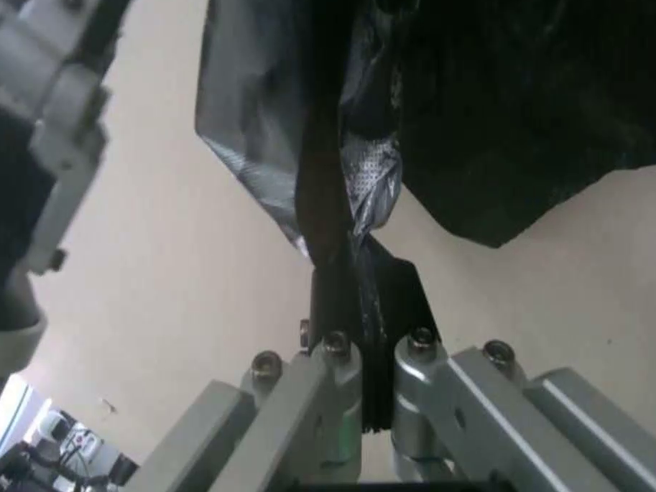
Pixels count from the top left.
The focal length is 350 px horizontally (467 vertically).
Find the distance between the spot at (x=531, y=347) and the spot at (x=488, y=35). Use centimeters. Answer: 29.4 centimetres
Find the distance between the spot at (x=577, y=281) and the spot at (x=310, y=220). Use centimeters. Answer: 33.7 centimetres
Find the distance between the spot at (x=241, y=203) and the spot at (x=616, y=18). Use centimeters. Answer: 36.9 centimetres
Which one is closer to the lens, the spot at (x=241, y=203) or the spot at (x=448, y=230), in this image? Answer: the spot at (x=448, y=230)
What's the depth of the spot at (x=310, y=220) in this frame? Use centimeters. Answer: 13.3 centimetres
